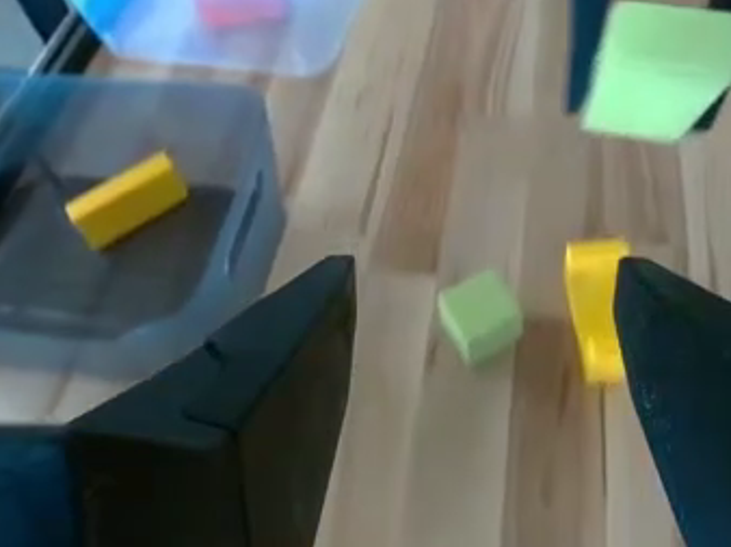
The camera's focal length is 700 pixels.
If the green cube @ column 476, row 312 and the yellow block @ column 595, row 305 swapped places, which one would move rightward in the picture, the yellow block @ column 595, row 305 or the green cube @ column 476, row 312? The green cube.
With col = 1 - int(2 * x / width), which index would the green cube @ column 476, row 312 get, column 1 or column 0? Column 0.
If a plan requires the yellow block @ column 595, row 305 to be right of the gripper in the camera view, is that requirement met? Yes.
